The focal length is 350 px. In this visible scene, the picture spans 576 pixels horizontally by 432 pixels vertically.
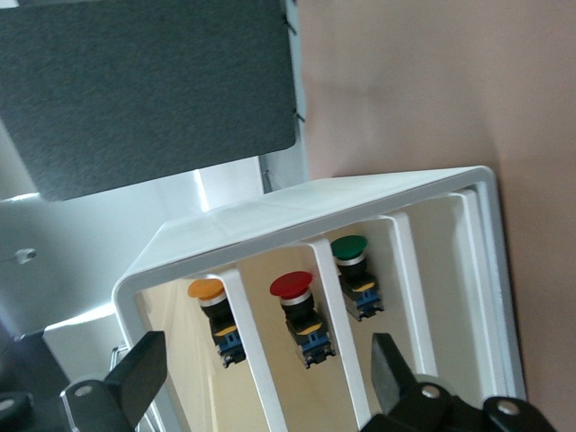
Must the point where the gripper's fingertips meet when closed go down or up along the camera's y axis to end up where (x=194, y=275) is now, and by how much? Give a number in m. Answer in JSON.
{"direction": "up", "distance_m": 0.027}

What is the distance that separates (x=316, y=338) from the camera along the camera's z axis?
0.295 meters

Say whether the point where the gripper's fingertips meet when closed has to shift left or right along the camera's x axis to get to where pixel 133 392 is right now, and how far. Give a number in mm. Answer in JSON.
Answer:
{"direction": "left", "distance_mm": 45}

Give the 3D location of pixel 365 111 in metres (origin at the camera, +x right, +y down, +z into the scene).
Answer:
(0.096, -0.139, 0.447)

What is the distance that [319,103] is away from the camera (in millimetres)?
576

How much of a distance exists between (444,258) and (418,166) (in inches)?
4.38

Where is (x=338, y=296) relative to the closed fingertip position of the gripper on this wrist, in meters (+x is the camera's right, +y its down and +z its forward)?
(0.045, -0.007, 0.088)

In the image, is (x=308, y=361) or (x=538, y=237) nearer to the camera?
(x=538, y=237)

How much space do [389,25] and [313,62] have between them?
0.217 m

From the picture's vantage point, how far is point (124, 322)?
0.678 ft

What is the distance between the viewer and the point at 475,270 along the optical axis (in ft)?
0.956

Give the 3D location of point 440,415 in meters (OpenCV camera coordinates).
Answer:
(0.041, 0.053, 0.094)

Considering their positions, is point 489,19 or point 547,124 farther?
point 489,19

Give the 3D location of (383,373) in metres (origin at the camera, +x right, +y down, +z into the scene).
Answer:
(0.034, 0.057, 0.128)

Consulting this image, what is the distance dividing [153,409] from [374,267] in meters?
0.215

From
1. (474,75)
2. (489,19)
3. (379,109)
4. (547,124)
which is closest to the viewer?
(547,124)

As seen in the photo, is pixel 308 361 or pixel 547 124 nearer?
pixel 547 124

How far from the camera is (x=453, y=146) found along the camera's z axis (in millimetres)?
319

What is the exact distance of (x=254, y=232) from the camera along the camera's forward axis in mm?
232

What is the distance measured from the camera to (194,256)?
216 millimetres

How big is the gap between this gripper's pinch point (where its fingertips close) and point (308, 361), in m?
0.148

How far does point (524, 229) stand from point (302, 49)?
463 millimetres

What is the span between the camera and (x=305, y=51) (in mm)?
577

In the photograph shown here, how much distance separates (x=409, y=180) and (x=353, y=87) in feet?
0.738

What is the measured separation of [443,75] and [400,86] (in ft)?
0.216

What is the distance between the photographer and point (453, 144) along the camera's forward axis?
1.044ft

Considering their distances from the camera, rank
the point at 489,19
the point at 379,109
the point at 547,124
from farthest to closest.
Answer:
the point at 379,109 > the point at 489,19 > the point at 547,124
